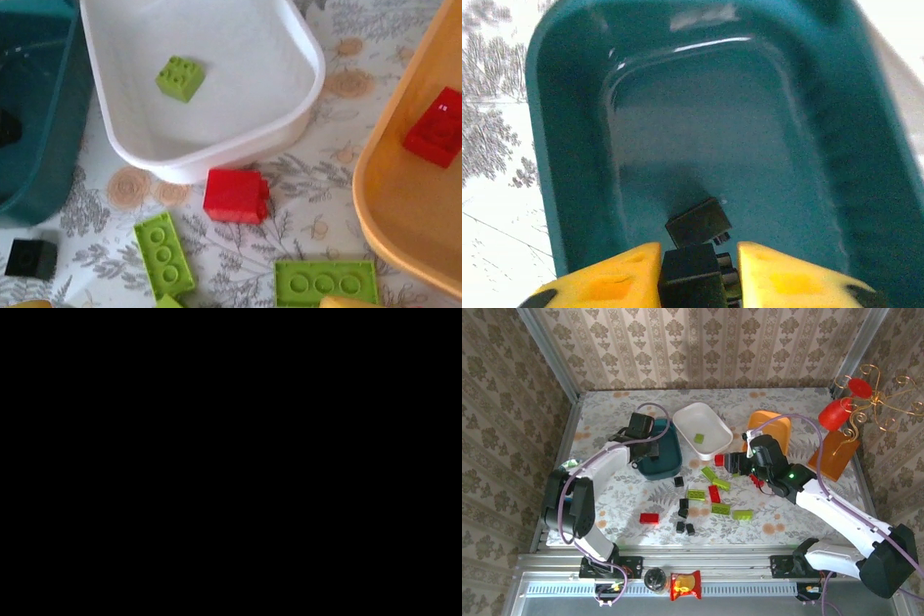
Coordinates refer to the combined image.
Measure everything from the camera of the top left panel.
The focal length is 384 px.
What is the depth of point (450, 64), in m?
0.293
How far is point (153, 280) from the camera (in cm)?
28.7
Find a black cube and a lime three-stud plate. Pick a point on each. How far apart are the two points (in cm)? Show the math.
Black cube: pixel (29, 259), depth ~ 31.0 cm
Lime three-stud plate: pixel (326, 283), depth ~ 25.0 cm
Difference across the image ~ 21.9 cm
Depth difference = 31.0 - 25.0 = 6.0 cm
Total distance = sqrt(difference across the image**2 + depth difference**2) = sqrt(21.9**2 + 6.0**2) = 22.7 cm
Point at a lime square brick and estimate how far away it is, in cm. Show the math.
Position in the image: (181, 78)
Opposite edges: (162, 69), (199, 87)
Span in pixels = sqrt((199 - 162)**2 + (87 - 69)**2) = 41 px
Actual span ~ 3.7 cm
Distance from the camera = focal length * actual span / span in pixels = 384 * 3.7 / 41 = 34.7 cm
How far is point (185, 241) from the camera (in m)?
0.302
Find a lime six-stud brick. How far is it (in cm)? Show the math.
Position in the image: (164, 253)
Opposite edges: (151, 218), (176, 295)
Span in pixels = sqrt((176 - 151)**2 + (295 - 218)**2) = 81 px
Actual span ~ 6.4 cm
Distance from the camera = focal length * actual span / span in pixels = 384 * 6.4 / 81 = 30.3 cm
